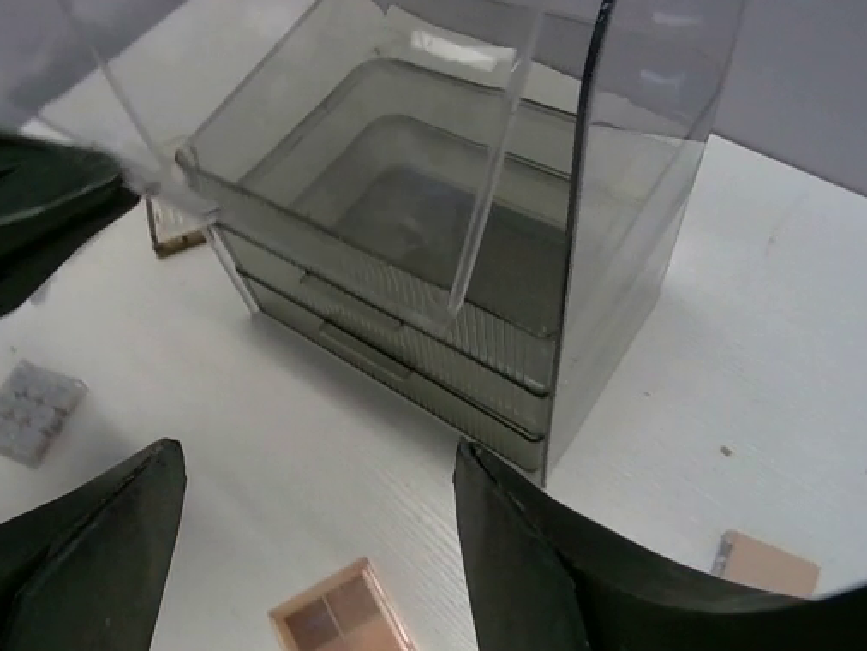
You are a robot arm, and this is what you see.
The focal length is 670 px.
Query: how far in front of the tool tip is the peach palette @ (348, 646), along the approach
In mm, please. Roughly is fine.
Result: 43 mm
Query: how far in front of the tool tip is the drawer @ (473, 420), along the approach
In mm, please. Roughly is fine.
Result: 154 mm
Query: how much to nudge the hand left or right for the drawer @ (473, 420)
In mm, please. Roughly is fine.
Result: right 81 mm
